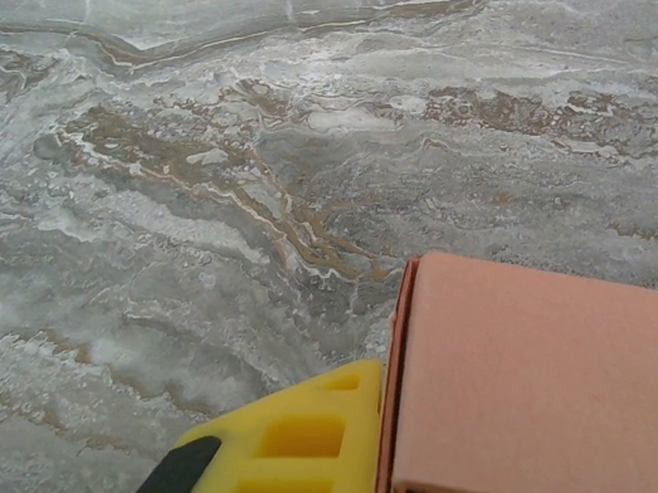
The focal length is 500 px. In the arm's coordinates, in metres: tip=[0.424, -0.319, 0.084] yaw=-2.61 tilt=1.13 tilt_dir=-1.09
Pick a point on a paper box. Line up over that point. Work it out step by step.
Paper box: pixel (581, 391)
Going straight down, the gripper lands at: (393, 388)
Gap right in the picture ≈ 0.020 m
Gap up in the picture ≈ -0.011 m
Picture right, in the arm's axes = (cos(yaw), sin(yaw)) = (cos(-2.61), sin(-2.61)) = (-0.862, -0.507)
Picture up, in the arm's axes = (-sin(yaw), cos(yaw)) = (0.507, -0.862)
Move = gap right · picture right + gap up · picture up = 0.020 · (-0.862, -0.507) + (-0.011) · (0.507, -0.862) = (-0.023, -0.001) m
New position = tip + move = (0.424, -0.319) + (-0.023, -0.001) = (0.401, -0.320) m
Length of the move = √((-0.023)² + (-0.001)²) = 0.023 m
Lined up to begin with (within 0.02 m)? 0.023 ≥ 0.02, so no
